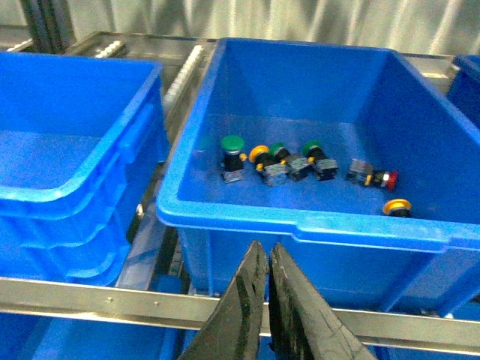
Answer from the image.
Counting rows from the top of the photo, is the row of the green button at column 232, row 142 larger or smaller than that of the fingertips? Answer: smaller
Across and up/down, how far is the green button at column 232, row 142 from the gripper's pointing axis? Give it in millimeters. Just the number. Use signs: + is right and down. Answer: -21, 130
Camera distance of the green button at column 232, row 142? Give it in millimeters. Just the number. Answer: 524
